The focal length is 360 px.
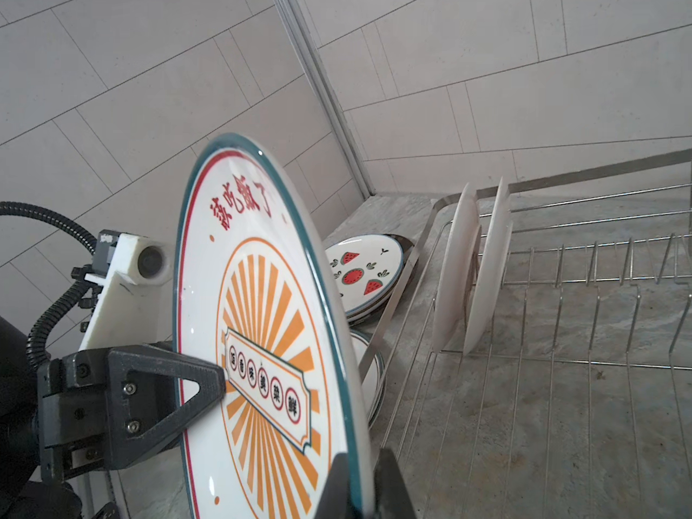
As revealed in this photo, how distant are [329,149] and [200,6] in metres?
0.361

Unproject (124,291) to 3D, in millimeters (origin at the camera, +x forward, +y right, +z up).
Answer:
(257, -154, -21)

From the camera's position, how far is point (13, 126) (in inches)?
22.24

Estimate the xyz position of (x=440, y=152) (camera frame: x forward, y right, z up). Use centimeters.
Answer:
(74.2, 19.3, 20.2)

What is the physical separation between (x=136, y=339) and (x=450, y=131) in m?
0.621

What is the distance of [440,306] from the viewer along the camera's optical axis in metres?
0.334

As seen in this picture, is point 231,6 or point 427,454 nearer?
point 427,454

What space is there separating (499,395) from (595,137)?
0.391 metres

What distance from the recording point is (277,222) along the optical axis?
0.443ft

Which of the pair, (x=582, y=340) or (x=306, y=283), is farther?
(x=582, y=340)

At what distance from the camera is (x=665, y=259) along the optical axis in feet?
1.357

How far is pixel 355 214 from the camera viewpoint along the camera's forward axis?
0.878 meters

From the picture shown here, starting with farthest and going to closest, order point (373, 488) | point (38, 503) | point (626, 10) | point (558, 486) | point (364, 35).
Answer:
1. point (364, 35)
2. point (626, 10)
3. point (38, 503)
4. point (558, 486)
5. point (373, 488)

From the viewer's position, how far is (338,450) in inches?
4.38

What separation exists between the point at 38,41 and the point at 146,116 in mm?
163

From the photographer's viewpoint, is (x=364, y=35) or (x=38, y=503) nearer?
(x=38, y=503)

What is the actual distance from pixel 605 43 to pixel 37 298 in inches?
35.36

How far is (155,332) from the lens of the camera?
0.274m

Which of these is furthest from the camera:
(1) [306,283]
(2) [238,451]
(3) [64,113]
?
(3) [64,113]

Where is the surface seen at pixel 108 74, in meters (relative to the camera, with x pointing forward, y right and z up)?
(0.625, -0.398, 0.290)

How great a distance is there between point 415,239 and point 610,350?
1.200ft

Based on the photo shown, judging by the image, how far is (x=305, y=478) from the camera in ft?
0.433

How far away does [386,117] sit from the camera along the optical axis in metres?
0.783
